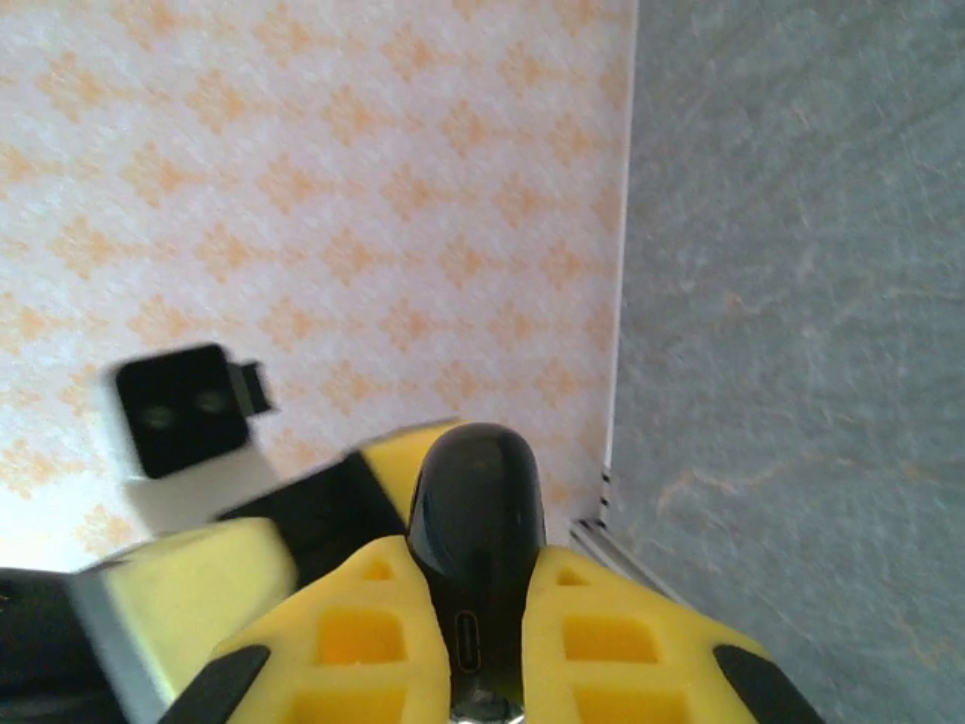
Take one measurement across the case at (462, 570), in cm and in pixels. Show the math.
Real size ~ 1.6 cm
Opposite edges: (418, 564), (528, 579)
Apparent size = sqrt((528 - 418)**2 + (579 - 564)**2) = 111 px
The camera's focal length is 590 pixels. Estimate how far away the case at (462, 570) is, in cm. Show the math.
Distance from the camera = focal length * real size / apparent size = 590 * 1.6 / 111 = 8.5 cm
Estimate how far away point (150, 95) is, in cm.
55.0
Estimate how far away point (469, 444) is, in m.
0.095
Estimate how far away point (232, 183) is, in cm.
58.2
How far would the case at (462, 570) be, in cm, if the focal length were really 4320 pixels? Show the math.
Distance from the camera = focal length * real size / apparent size = 4320 * 1.6 / 111 = 62.3 cm
